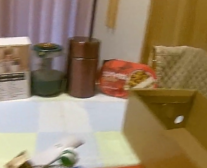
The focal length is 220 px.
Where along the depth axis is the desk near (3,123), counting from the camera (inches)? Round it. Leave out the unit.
21
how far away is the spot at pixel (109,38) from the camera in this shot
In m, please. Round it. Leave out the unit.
1.23
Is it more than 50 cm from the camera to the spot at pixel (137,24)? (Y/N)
Y
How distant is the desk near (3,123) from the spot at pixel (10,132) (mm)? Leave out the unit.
48
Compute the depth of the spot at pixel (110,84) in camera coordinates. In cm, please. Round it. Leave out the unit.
77
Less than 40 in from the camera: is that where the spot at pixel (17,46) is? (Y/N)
Y
